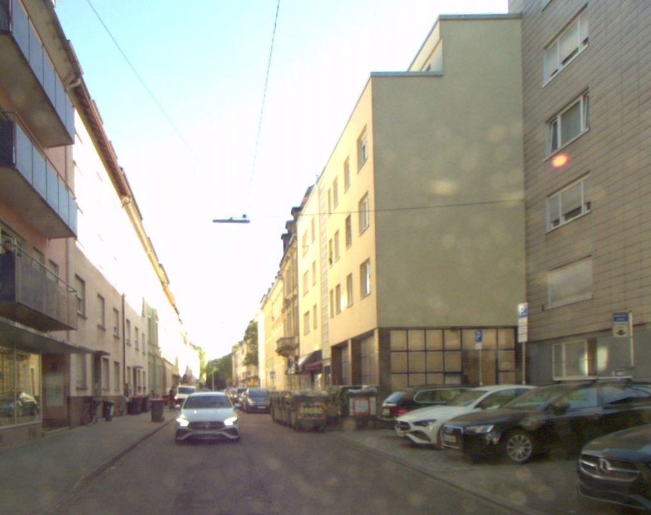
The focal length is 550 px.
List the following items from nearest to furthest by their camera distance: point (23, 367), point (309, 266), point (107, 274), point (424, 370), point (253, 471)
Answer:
1. point (253, 471)
2. point (424, 370)
3. point (107, 274)
4. point (309, 266)
5. point (23, 367)

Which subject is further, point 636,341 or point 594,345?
point 594,345

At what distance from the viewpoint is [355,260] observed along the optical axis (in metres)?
26.2

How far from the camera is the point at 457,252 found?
932 inches

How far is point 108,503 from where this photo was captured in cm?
705

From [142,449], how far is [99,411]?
763 centimetres

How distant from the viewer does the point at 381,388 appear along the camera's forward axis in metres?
21.9

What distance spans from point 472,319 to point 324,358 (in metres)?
11.8

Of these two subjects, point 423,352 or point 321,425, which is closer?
point 321,425

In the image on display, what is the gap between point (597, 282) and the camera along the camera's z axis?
20.0 m

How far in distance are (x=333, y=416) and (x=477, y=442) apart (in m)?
10.2

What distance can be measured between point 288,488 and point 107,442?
26.8 feet

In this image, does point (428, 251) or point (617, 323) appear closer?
point (617, 323)

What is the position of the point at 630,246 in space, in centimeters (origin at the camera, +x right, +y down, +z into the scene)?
(878, -4, 1882)

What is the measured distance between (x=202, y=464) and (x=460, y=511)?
18.9 ft

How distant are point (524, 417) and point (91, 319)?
1663cm

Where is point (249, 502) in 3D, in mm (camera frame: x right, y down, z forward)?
(-1071, 3458, 7284)

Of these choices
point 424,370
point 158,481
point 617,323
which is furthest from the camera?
point 424,370

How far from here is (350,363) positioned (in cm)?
2648

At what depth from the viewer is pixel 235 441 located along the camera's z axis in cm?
1397

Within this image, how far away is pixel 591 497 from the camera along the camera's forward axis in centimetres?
635

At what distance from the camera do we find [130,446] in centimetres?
1327

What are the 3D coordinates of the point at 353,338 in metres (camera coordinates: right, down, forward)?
(1.21, 3.84, 26.36)
